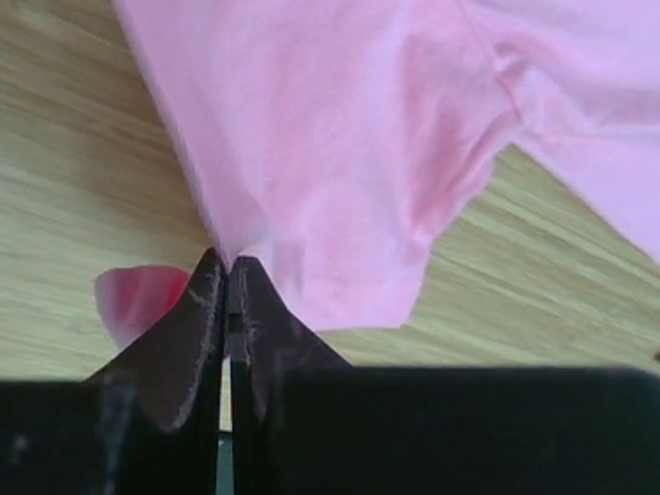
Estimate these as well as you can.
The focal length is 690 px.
Length of the straight line joining the surface at (203, 74) and the surface at (532, 268)? A rough figure will do. Tell me briefly. Close to 183 millimetres.
How far does the camera sit from the surface at (328, 229)? A rough figure will do. Tell me briefly. Roughly 249 millimetres from the viewpoint.
I'd like the distance from the camera to the surface at (544, 46). A rough figure will do. Tell me briefly. Estimated at 260 millimetres.
Which has the larger distance to the camera, the surface at (416, 113) or the surface at (261, 319)? Tell me briefly. The surface at (416, 113).
i need the depth for the surface at (657, 115)
A rough figure will do. Tell me briefly. Maybe 310 millimetres.
Is the surface at (203, 74) further away from the camera than the surface at (532, 268)? No
how far between the surface at (328, 229) and the surface at (416, 113)
A rough figure will do. Tell me briefly. Somewhere around 51 millimetres.
